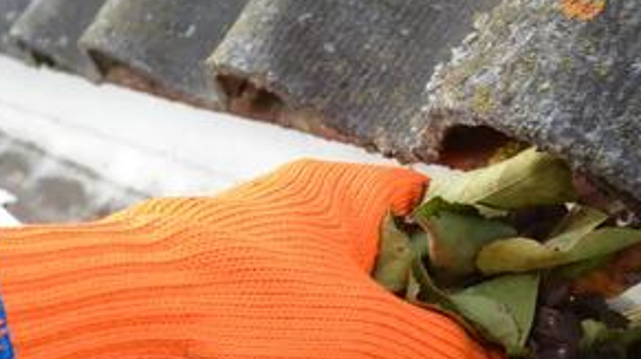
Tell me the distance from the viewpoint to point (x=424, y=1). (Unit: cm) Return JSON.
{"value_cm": 65.7}

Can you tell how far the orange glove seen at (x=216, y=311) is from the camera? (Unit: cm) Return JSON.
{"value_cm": 61.2}

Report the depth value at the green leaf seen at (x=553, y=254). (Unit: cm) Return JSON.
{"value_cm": 60.4}

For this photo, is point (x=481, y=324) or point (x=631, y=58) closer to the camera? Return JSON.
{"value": "point (x=631, y=58)"}

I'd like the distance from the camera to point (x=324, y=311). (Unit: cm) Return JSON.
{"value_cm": 62.4}

